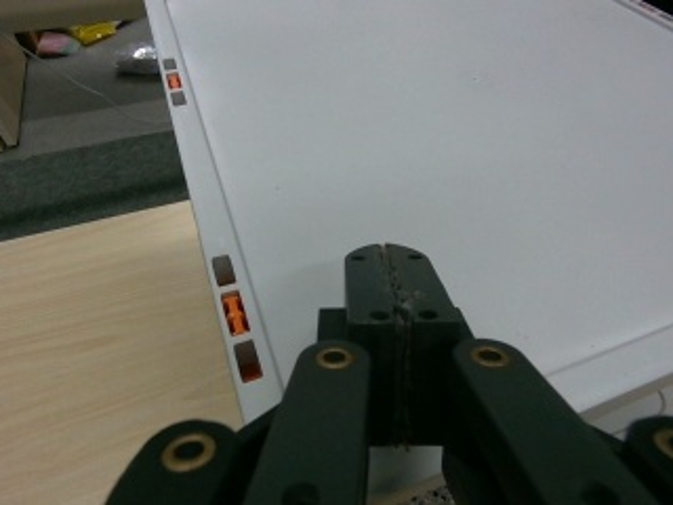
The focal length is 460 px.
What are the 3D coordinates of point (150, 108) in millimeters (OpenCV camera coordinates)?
(-624, -483, 1539)

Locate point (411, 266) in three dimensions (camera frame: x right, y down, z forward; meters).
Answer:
(0.015, 0.003, 0.094)

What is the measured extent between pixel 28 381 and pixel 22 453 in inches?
1.70

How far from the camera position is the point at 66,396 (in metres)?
0.271

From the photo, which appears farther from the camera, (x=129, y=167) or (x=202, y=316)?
(x=129, y=167)

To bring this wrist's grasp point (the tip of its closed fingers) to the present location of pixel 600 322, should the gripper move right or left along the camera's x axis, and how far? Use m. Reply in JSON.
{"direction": "right", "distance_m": 0.053}

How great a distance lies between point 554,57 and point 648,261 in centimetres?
11.4

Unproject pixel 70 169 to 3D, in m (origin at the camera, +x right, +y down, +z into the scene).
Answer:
(-0.771, -0.241, 1.334)

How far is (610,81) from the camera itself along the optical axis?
184 mm

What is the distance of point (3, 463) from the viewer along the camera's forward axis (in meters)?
0.247

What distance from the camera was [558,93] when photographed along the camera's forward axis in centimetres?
17.7

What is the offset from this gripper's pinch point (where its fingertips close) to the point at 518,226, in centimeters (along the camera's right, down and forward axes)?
(4.1, -1.5, 1.8)

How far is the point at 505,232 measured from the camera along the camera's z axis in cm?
13.0

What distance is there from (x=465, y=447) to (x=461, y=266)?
0.171 feet

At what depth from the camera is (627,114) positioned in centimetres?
16.9

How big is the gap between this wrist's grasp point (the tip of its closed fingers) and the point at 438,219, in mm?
29

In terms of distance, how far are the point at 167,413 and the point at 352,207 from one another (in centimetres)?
19.7

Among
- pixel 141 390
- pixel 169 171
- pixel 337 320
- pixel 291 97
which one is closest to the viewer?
pixel 337 320

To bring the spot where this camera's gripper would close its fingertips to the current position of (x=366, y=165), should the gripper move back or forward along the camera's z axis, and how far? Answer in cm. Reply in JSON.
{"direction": "forward", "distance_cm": 3.5}

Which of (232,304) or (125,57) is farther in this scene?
(125,57)

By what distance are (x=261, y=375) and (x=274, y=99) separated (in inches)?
4.40

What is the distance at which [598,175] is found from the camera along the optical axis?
0.479ft

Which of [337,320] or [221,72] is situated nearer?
[337,320]

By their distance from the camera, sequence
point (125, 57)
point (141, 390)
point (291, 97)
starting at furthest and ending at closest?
point (125, 57), point (141, 390), point (291, 97)

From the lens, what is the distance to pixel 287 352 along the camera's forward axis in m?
0.104

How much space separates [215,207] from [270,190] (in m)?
0.018

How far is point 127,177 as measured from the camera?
4.321 ft
